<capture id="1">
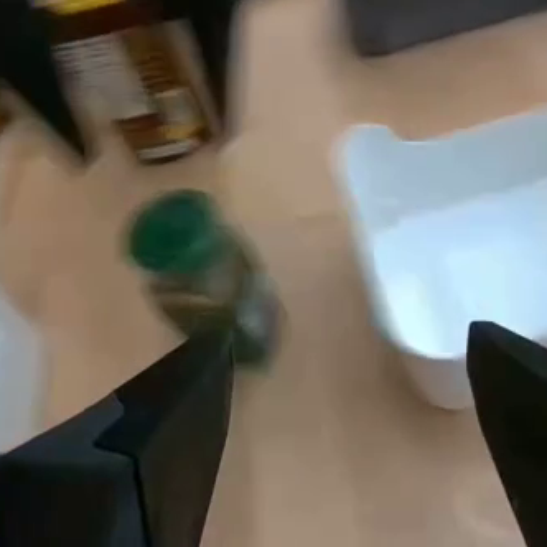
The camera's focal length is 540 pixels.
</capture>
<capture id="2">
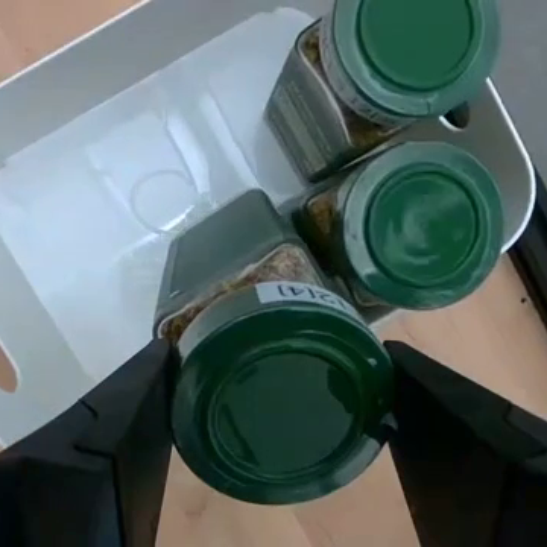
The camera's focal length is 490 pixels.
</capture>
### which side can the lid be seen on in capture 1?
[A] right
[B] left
[B] left

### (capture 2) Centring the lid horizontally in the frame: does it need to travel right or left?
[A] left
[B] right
[A] left

